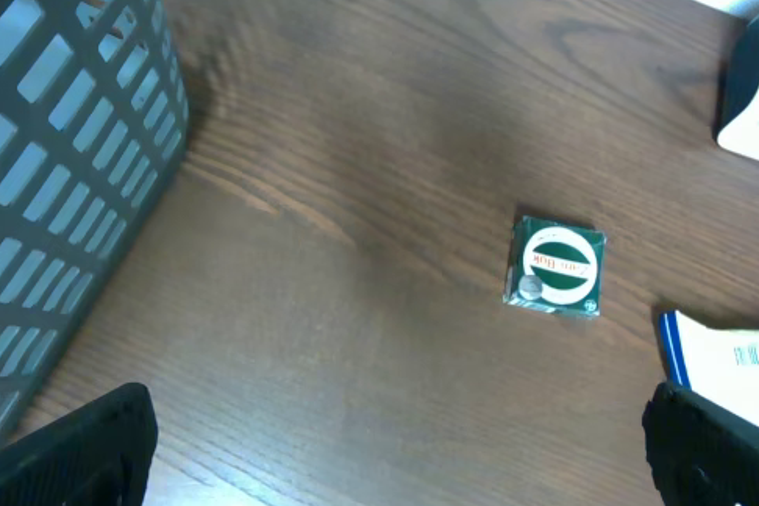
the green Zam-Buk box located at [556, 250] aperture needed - 2.6 in.
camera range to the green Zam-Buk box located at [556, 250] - 14.4 in.
